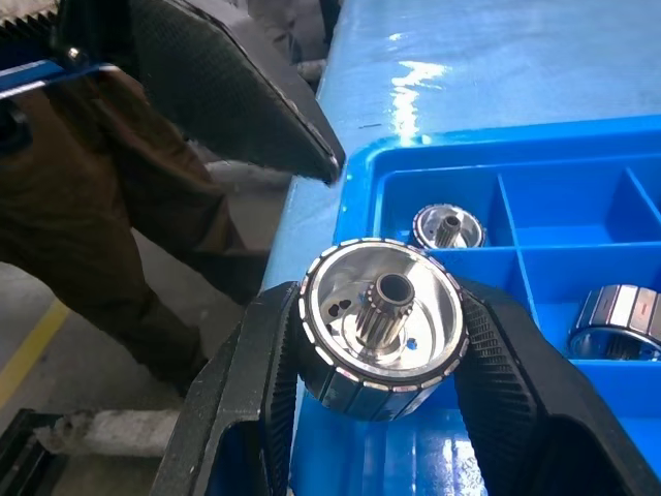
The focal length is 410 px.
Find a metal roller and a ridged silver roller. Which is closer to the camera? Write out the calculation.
Metal roller: at (441, 226), depth ≈ 17.4 cm
Ridged silver roller: at (382, 336), depth ≈ 8.0 cm
Comparison: 8.0 < 17.4
Closer: ridged silver roller
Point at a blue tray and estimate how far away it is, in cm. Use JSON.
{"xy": [586, 207], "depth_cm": 18.3}
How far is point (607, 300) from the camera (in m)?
0.141
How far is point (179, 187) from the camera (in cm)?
72.1
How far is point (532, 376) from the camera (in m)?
0.063
